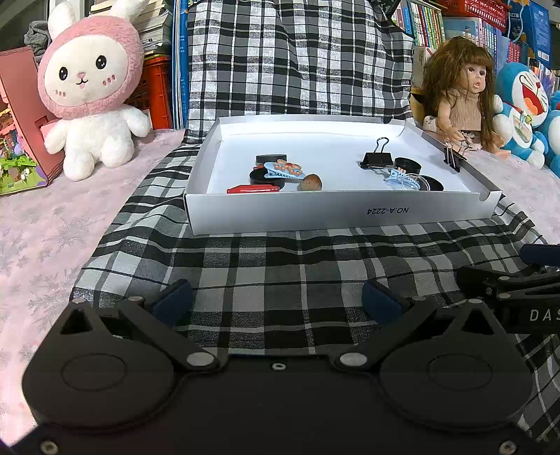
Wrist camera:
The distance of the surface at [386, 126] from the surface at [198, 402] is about 16.9 inches.
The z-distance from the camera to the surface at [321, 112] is 15.4 inches.
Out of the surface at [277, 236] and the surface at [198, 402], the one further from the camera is the surface at [277, 236].
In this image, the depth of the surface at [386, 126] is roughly 14.9 inches.
